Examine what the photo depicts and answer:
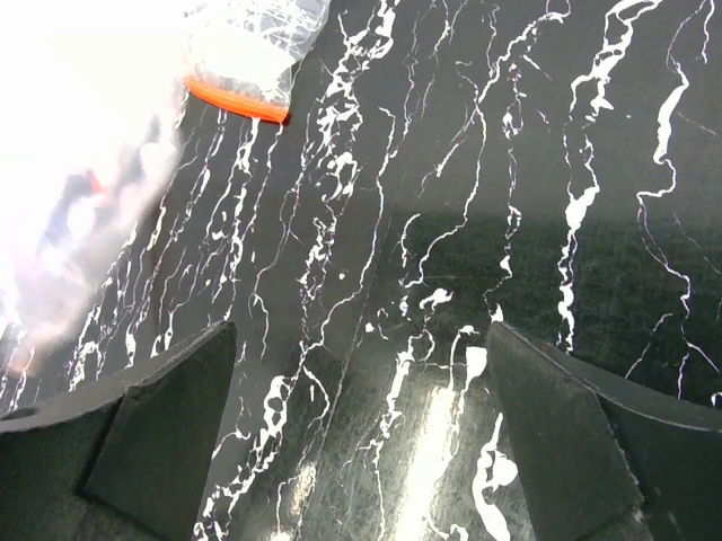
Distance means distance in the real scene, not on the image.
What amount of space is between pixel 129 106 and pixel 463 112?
0.45 meters

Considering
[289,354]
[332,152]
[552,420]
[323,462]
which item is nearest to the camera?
[552,420]

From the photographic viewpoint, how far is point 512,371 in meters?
0.13

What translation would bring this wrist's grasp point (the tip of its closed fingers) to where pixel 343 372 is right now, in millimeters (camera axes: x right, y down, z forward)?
(-14, 50, 165)

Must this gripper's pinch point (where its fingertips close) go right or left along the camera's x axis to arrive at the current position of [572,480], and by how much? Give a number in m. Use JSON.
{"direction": "right", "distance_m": 0.045}

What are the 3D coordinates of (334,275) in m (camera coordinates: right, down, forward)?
(-0.024, 0.000, 0.343)

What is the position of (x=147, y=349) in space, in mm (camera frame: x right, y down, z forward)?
(-220, 75, 442)

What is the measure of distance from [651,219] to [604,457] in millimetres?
207

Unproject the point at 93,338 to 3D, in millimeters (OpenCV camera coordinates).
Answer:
(-312, 73, 501)

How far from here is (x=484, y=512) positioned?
0.24m

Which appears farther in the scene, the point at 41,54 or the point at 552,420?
the point at 41,54

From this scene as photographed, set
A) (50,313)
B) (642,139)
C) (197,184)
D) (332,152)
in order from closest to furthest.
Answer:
(642,139)
(332,152)
(197,184)
(50,313)

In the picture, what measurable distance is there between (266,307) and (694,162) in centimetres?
30.6

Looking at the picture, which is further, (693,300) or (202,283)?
(202,283)

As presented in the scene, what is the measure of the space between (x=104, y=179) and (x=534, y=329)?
1.894 feet

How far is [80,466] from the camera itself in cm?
6.9

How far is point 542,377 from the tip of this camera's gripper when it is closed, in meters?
0.06

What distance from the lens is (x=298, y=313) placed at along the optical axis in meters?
0.35

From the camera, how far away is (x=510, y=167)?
11.46 inches

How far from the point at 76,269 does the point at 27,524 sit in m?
0.60

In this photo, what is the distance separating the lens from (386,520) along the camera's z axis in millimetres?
269

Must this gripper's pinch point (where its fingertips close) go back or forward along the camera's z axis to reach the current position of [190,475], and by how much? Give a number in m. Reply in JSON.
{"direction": "back", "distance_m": 0.038}

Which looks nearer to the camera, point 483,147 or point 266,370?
point 483,147

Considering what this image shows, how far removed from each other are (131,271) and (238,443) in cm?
26.3

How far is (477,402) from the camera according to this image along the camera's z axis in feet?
0.85

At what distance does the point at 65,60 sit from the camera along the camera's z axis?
58.2 cm

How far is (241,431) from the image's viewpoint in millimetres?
349
